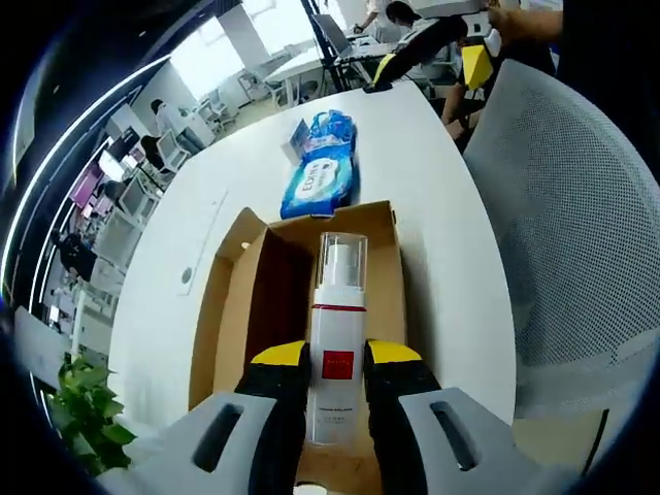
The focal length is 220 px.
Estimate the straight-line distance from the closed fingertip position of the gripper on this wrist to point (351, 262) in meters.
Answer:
0.044

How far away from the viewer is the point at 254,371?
0.240 feet

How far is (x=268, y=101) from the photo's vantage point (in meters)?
3.487

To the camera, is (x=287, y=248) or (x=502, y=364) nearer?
(x=502, y=364)

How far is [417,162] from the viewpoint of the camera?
0.362m

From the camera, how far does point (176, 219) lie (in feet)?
1.920

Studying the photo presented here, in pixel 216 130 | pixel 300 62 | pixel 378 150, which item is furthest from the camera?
pixel 216 130

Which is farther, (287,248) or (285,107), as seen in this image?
(285,107)

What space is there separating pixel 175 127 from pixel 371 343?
366.5cm

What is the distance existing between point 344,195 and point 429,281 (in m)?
0.179

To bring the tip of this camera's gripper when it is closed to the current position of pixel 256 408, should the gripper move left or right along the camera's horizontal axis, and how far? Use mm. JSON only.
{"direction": "left", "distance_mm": 23}

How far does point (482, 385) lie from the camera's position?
166 millimetres

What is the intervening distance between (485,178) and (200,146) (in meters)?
3.997

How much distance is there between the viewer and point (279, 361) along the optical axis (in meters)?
0.083

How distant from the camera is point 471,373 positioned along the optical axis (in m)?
0.178

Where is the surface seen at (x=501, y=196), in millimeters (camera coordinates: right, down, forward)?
(248, -73, 253)

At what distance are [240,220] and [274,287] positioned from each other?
10.2 cm

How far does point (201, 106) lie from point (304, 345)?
494.2 centimetres

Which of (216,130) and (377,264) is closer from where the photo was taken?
(377,264)

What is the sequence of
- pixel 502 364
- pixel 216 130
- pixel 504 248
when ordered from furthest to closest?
pixel 216 130 → pixel 504 248 → pixel 502 364

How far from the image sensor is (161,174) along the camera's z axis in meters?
2.181

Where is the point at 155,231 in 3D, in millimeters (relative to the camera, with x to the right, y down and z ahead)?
(-713, -52, 632)

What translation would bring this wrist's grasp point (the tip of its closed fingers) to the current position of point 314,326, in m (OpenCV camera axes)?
(-0.009, -0.010, -0.023)

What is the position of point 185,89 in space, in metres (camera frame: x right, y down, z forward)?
(-3.513, -3.595, 3.098)

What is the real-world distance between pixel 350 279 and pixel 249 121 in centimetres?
409.1

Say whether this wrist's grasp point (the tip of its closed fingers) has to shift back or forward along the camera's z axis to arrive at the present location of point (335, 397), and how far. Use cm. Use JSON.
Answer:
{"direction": "back", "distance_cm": 3.7}

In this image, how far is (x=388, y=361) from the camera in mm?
83
